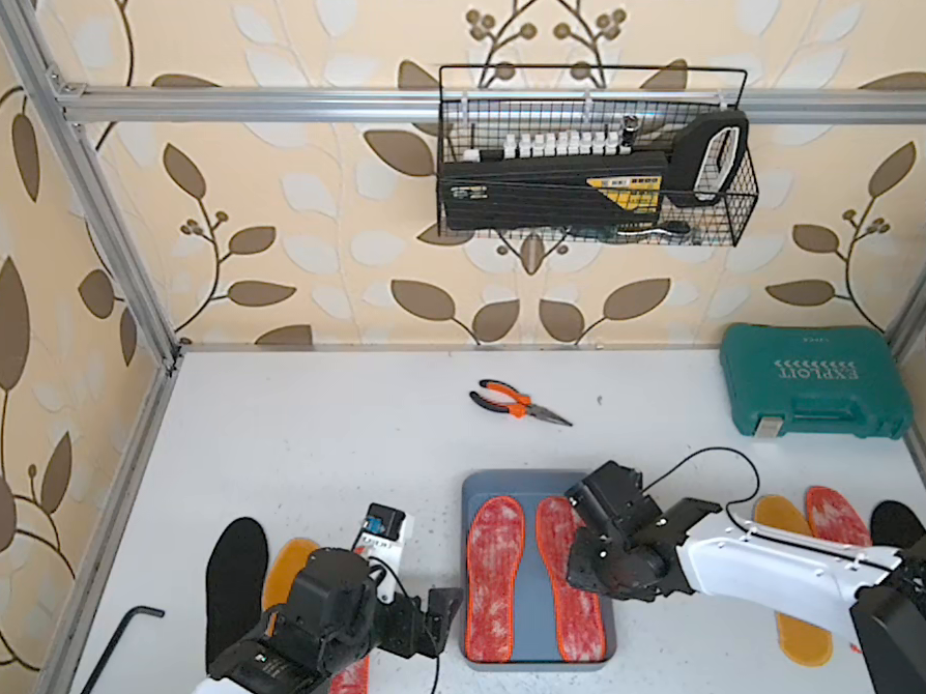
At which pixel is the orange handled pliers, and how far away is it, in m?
(521, 406), 1.140 m
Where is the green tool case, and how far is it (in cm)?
(781, 379), 112.9 cm
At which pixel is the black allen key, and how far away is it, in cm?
(133, 609), 94.6 cm
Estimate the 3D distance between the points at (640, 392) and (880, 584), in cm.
67.4
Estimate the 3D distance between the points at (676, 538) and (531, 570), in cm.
33.5
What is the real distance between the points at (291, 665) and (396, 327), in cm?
68.7
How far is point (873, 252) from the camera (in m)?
1.12
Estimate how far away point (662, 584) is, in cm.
69.7
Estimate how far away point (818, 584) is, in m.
0.55
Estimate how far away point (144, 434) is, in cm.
118.2
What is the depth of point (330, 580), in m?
0.64
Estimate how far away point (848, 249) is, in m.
1.12
